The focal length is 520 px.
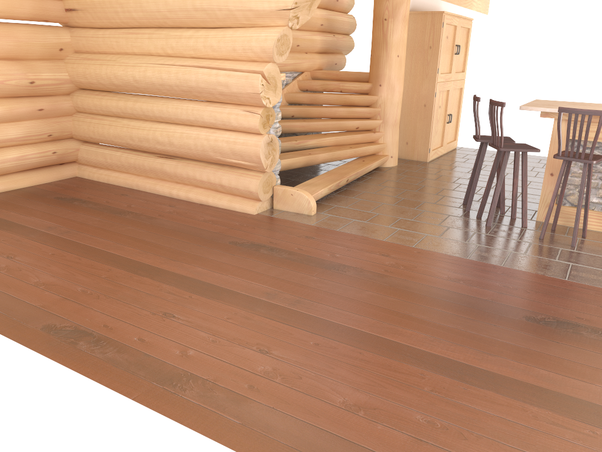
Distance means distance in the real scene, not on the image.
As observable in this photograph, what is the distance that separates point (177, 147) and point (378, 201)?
8.28 ft

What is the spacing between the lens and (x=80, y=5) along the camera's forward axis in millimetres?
6512

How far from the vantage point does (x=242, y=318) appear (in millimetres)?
3584

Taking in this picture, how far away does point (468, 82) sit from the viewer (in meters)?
12.6

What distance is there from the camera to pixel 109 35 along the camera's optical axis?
6489 mm

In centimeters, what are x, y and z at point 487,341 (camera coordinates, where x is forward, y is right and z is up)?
(338, 121, -75)

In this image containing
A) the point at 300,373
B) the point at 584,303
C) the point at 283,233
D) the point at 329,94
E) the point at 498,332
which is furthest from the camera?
the point at 329,94

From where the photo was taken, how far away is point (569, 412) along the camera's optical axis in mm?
2730

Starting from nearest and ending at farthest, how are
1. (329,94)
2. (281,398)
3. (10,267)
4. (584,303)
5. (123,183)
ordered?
(281,398) → (584,303) → (10,267) → (123,183) → (329,94)

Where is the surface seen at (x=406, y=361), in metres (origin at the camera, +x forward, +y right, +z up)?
(3.14, 0.63, -0.81)

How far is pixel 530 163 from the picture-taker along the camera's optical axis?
9.07m

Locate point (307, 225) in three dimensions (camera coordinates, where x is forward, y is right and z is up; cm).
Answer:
(552, 7, 0)

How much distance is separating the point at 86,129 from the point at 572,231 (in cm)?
609

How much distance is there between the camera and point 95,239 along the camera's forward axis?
16.3 feet

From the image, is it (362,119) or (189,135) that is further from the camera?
(362,119)

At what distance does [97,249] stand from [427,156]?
600 centimetres

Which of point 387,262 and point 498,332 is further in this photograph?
point 387,262

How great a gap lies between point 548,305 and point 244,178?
335 cm

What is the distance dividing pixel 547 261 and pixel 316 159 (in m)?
3.24

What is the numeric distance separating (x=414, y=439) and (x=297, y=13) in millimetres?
4213

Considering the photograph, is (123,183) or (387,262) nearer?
(387,262)

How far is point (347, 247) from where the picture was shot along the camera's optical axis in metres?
4.94

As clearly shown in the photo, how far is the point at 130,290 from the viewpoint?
3.94 m
